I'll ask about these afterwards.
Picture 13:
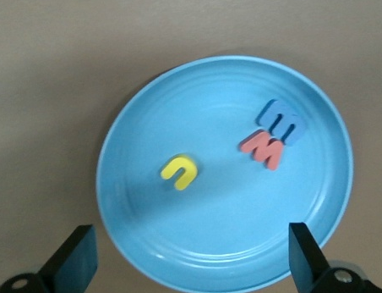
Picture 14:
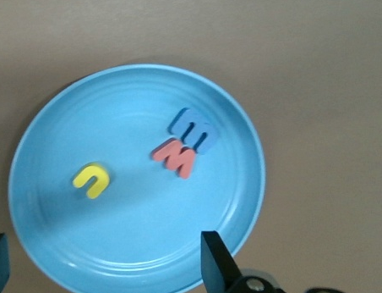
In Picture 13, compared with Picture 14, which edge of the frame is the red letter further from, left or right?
left

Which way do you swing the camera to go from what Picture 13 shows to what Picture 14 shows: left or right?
right

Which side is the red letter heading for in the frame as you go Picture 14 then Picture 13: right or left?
right

